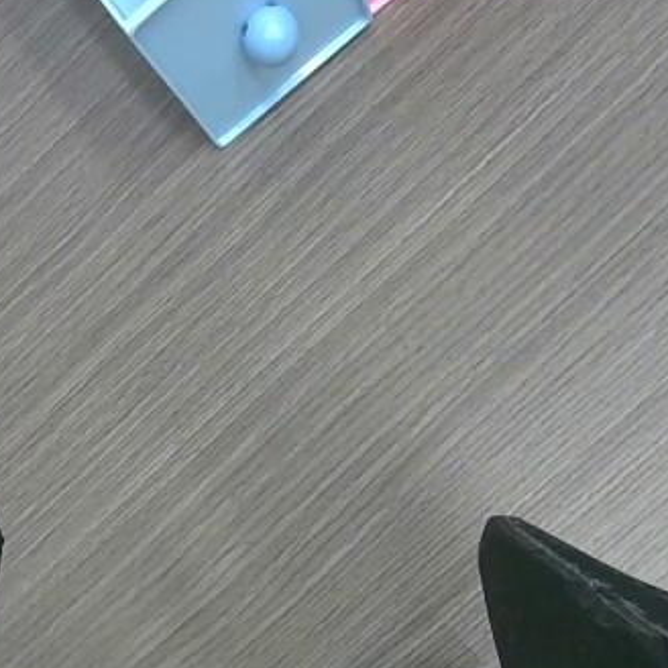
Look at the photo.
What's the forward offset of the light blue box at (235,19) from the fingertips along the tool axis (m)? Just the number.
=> 0.182
